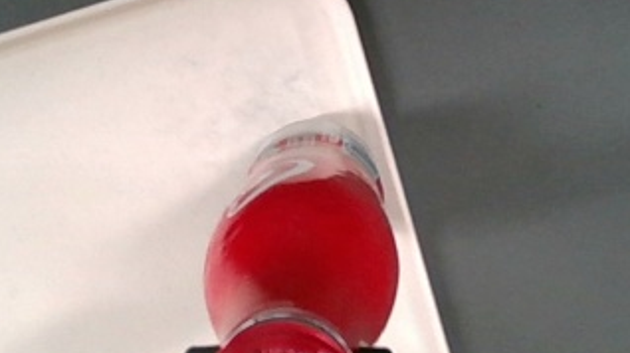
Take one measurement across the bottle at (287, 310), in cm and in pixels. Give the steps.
Physical span ≈ 4.5 cm
Edges: (208, 309), (388, 312)
Span in the image = sqrt((388 - 208)^2 + (312 - 309)^2) = 180 px
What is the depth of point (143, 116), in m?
0.313
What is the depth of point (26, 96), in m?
0.313
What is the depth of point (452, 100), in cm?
31.0
